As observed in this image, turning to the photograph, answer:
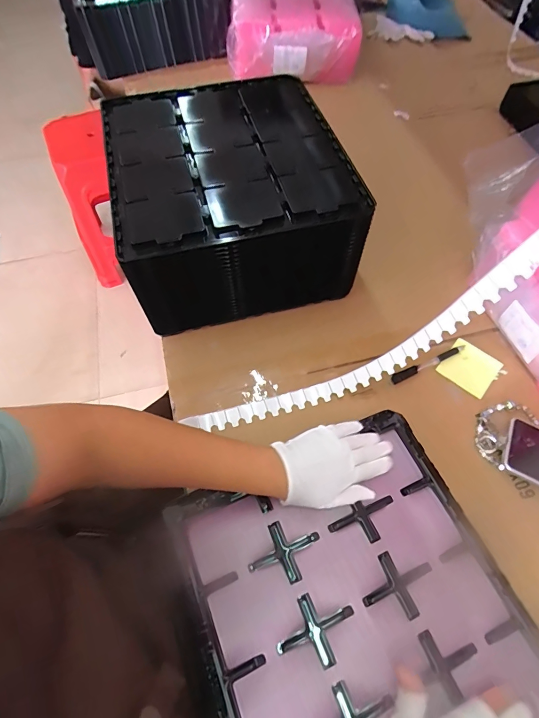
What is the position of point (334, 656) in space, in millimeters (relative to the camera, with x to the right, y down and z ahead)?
(68, 310, 388)

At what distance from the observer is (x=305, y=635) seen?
399 millimetres

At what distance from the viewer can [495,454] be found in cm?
50.7

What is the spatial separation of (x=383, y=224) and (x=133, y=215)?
0.596 m

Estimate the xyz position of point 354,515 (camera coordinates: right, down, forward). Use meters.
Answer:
(0.104, 0.191, 0.455)

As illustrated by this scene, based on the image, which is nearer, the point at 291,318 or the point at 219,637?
the point at 219,637

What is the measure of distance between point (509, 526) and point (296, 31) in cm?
106.6

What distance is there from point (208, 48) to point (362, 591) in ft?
4.296

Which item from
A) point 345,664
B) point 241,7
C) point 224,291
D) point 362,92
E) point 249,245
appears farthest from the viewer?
point 362,92

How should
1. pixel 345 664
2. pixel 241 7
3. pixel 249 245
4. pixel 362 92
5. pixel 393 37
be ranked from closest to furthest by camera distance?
pixel 345 664
pixel 249 245
pixel 241 7
pixel 362 92
pixel 393 37

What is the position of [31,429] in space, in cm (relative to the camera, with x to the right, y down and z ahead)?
(-22.1, 6.5, 34.6)

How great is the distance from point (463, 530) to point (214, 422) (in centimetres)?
34.4

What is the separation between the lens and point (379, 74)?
0.980 meters

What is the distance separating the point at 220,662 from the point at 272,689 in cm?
5.7

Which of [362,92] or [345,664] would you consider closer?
[345,664]

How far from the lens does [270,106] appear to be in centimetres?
60.5

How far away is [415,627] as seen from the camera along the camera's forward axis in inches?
15.88

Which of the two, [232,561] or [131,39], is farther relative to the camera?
[131,39]

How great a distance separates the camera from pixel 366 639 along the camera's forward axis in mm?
398

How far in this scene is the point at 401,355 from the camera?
1.670ft

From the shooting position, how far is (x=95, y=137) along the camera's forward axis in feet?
3.880

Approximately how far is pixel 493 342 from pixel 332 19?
82.0 centimetres

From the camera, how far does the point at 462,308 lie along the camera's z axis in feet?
1.434
